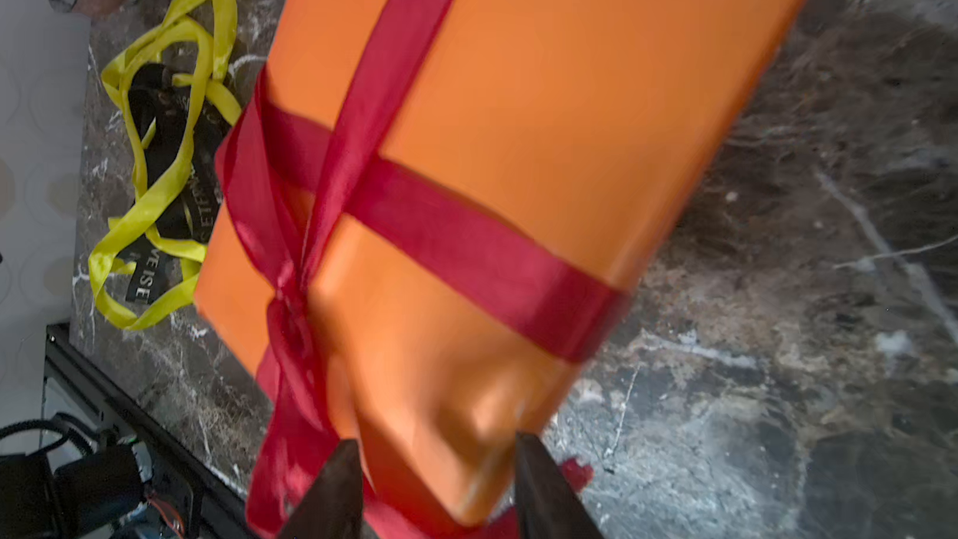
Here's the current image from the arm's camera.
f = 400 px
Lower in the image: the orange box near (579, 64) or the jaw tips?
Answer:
the jaw tips
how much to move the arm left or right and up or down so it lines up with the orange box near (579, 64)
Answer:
3.1 centimeters to the right, then 7.9 centimeters up
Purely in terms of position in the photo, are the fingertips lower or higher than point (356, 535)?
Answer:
higher
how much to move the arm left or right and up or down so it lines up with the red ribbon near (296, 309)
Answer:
4.6 centimeters to the left, then 1.1 centimeters up
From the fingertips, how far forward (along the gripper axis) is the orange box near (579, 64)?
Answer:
~3.2 centimeters
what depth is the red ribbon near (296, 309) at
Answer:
~12.6 centimeters
